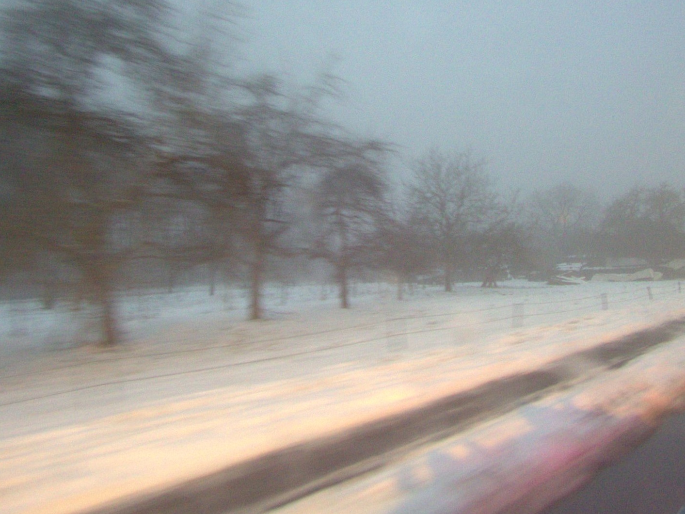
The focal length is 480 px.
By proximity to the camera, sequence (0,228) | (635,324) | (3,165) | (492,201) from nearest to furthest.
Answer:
(0,228) < (635,324) < (3,165) < (492,201)

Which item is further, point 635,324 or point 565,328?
point 635,324

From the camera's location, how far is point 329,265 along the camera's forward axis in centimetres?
1165

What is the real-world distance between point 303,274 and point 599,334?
521 centimetres

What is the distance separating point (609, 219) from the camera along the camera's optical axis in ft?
161

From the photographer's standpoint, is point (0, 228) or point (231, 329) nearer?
point (0, 228)

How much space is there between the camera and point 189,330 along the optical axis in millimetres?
12303

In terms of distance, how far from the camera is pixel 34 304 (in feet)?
22.7

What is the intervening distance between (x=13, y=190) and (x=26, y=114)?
2.22 m

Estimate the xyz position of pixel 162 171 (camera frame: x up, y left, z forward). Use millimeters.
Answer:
(1624, 3544, 9345)

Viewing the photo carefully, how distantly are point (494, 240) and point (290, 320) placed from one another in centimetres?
2064

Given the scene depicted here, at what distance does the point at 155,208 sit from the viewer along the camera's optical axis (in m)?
8.82

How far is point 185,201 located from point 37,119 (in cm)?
332

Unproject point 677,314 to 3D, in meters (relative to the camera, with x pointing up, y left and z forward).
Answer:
(-1.20, -7.26, 10.64)

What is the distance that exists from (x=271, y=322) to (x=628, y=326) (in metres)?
8.56

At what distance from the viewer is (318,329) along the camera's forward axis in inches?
450

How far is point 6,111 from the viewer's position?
827 centimetres

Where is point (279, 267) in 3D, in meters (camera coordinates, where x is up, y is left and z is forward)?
(-0.21, 1.29, 9.85)

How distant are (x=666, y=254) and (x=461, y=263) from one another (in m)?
29.4

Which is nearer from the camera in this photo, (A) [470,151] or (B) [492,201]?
(B) [492,201]

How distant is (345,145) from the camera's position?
12210 mm

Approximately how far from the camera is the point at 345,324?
12571 millimetres

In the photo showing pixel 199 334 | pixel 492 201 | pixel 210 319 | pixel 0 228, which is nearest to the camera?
pixel 0 228
